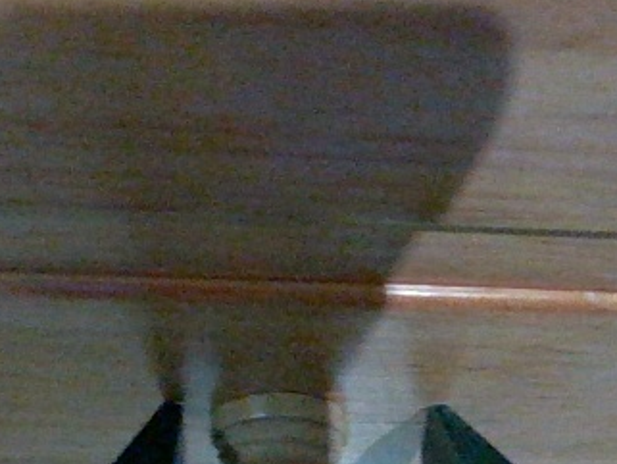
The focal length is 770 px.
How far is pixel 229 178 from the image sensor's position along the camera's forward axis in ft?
0.21

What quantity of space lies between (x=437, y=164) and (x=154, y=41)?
25 mm

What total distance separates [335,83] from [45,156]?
24 millimetres

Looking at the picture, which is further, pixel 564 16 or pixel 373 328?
pixel 373 328

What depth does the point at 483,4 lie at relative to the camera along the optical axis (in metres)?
0.06

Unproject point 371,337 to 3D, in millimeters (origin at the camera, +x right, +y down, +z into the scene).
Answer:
(7, 12, 84)

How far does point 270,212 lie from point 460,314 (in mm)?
26

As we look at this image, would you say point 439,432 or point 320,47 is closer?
point 320,47

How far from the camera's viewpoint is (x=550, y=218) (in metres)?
0.07

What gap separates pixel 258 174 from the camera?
0.207 ft

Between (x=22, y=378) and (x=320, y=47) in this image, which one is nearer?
(x=320, y=47)

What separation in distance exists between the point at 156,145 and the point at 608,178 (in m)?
0.04

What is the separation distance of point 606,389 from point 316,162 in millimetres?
54

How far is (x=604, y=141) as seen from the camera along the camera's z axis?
63 millimetres

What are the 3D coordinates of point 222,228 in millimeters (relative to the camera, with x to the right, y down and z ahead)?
(-8, 0, 68)

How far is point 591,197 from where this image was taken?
0.07 metres

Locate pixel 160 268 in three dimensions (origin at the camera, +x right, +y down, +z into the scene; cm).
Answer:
(-1.4, 0.3, 7.1)

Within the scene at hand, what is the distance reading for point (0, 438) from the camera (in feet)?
0.34

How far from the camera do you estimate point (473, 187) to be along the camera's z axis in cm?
6.6

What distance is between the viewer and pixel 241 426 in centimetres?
9.1
